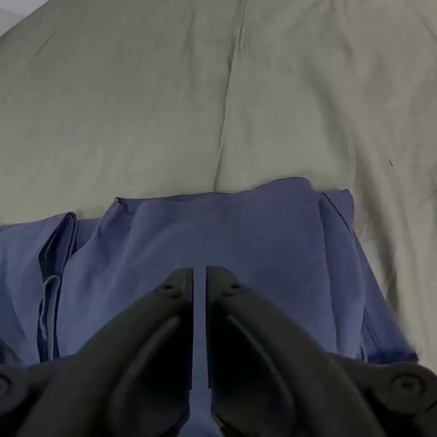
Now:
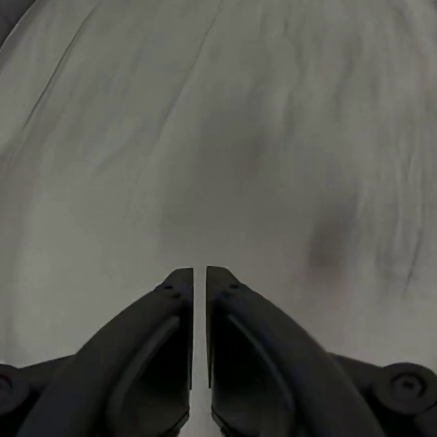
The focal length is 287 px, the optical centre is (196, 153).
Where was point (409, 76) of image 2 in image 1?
[188, 125]
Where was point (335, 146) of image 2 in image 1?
[129, 182]
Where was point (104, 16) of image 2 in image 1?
[22, 92]
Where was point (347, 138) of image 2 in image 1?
[138, 176]
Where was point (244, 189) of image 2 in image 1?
[80, 215]
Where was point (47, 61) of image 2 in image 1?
out of view
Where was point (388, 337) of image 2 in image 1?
hidden
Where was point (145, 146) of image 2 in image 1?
[33, 193]
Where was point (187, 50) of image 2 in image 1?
[64, 122]
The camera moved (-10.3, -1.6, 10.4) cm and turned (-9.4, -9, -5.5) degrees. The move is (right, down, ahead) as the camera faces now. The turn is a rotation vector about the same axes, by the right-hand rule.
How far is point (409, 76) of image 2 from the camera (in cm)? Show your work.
In image 1: (188, 125)
Lens distortion: too large to triangulate
Depth ≈ 15.4 cm
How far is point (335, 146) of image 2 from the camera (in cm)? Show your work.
In image 1: (129, 182)
Lens distortion: too large to triangulate
Depth ≈ 16.1 cm
